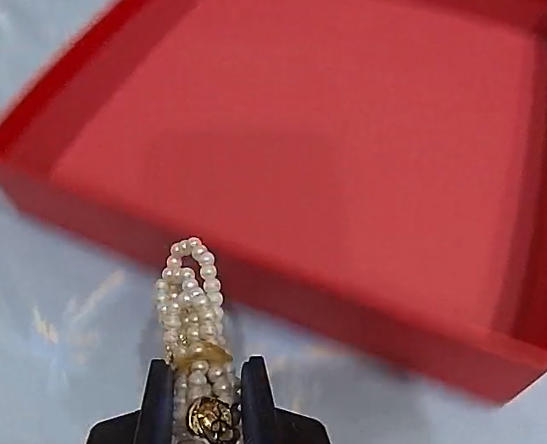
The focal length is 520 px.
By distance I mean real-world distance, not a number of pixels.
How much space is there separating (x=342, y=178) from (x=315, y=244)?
39 millimetres

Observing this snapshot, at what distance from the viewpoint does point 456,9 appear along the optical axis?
29.9cm

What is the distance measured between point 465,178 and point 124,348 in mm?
170

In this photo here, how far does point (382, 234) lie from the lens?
221 millimetres

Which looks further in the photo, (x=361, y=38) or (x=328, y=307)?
(x=361, y=38)

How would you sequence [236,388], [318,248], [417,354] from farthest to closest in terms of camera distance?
[318,248] > [417,354] > [236,388]

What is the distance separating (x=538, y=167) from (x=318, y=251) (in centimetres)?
12.2

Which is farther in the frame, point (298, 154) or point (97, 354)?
point (298, 154)

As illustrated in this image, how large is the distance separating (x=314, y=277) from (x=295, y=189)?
0.085 m

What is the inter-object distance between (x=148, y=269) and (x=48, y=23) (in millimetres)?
250

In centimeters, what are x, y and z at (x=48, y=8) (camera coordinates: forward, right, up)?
(36.6, -17.3, 17.3)

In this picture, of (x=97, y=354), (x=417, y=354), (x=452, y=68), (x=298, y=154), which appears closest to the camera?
(x=417, y=354)

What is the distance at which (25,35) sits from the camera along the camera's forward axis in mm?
347

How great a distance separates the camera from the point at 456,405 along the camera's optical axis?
17.8cm

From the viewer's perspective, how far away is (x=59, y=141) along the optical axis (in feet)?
0.841

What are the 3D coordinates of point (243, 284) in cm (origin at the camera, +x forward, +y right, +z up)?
(18.3, -1.0, -2.2)

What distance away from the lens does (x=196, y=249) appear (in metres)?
0.151

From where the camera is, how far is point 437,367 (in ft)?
0.549

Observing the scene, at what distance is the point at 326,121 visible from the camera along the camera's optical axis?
0.262 metres

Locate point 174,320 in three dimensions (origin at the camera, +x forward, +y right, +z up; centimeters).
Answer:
(13.6, -2.6, -2.6)

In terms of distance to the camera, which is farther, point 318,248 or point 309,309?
point 318,248

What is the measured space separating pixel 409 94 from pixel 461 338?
0.536 ft

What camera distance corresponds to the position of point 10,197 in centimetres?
22.4
